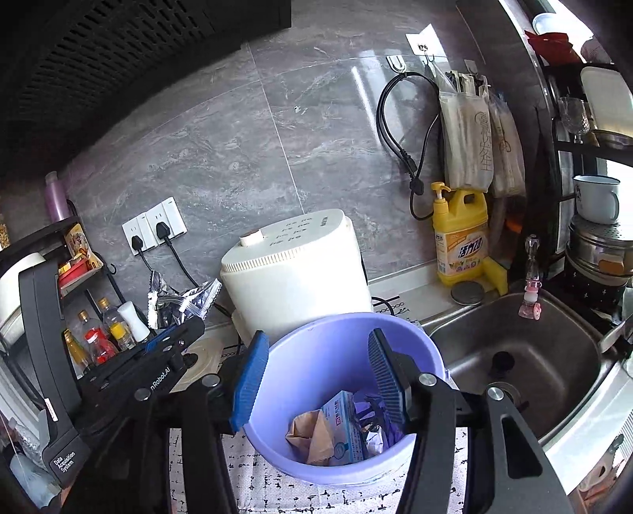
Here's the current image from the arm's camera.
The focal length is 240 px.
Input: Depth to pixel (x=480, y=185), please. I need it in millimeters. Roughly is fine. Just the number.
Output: 409
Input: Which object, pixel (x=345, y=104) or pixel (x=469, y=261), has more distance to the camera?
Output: pixel (x=469, y=261)
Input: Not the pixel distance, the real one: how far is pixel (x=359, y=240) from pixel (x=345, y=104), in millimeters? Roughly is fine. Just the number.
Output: 301
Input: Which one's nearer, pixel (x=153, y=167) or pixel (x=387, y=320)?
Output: pixel (x=387, y=320)
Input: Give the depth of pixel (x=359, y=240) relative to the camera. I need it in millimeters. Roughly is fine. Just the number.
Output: 531
